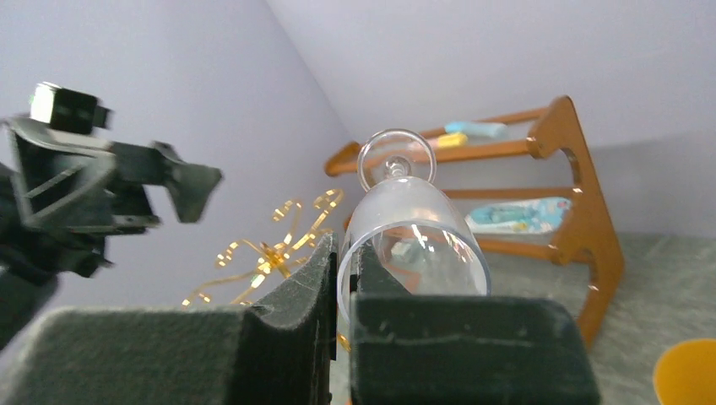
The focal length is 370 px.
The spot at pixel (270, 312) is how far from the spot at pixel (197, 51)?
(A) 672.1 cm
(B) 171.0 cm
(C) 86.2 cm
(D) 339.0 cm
(C) 86.2 cm
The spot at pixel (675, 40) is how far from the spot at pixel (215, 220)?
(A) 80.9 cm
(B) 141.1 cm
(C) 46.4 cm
(A) 80.9 cm
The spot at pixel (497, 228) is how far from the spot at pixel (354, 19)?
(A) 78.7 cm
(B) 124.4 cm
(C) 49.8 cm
(C) 49.8 cm
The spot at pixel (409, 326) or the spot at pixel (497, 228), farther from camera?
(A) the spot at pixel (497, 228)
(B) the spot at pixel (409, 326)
(A) the spot at pixel (497, 228)
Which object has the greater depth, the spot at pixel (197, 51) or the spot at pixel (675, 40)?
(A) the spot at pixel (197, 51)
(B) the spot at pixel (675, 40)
(A) the spot at pixel (197, 51)
